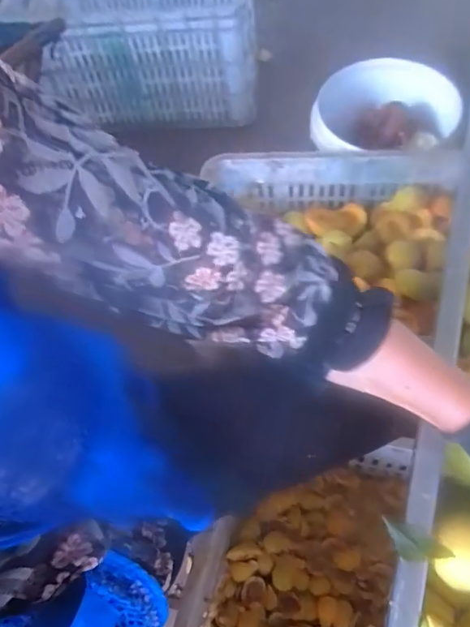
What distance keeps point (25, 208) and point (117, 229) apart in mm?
45

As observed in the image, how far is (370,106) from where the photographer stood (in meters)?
1.03

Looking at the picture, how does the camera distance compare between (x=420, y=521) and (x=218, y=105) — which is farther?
(x=218, y=105)

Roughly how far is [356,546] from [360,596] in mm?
60

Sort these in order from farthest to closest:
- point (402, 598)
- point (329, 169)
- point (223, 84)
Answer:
point (223, 84) → point (329, 169) → point (402, 598)

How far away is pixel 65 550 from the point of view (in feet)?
1.00

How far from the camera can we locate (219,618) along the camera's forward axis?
22.09 inches

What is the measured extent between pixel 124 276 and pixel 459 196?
2.425 feet

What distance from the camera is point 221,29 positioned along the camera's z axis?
1158 mm

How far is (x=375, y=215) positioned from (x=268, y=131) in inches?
23.28

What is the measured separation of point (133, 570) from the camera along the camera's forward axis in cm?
38.4

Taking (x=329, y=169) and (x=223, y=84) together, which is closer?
(x=329, y=169)

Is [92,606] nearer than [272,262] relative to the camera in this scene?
No

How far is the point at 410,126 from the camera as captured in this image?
982 millimetres

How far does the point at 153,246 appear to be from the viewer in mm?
274

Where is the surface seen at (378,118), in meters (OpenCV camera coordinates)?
(0.284, -0.377, 1.011)

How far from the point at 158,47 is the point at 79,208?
3.690 feet

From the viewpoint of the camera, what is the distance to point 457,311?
3.097 ft

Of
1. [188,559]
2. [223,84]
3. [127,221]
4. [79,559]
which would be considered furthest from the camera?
[223,84]

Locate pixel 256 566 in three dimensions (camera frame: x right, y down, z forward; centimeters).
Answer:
(2.6, 31.6, 59.1)

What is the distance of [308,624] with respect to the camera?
56.9 cm

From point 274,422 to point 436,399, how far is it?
0.738 ft

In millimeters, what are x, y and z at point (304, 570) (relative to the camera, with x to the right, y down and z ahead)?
(87, 323, 589)
